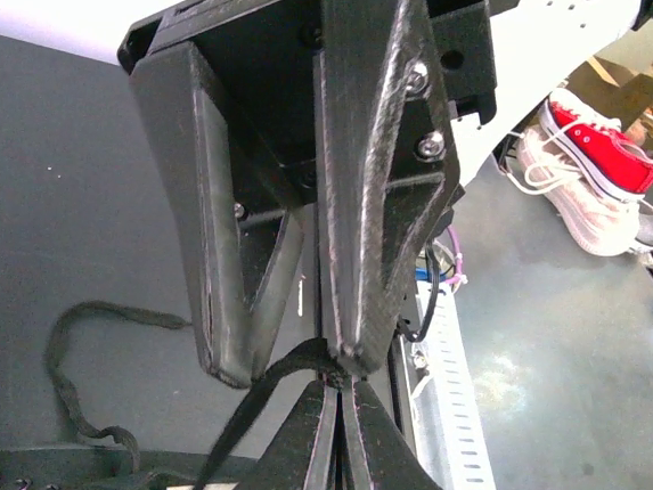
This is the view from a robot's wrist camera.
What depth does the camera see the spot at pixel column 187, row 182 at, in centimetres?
around 9.7 cm
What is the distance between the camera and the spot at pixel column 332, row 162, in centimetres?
around 8.5 cm
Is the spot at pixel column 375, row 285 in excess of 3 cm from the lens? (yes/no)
yes
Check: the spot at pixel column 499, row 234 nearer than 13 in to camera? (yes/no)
no
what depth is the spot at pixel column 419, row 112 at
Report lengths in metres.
around 0.106 m
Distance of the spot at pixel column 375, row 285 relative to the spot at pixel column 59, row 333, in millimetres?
around 349 mm
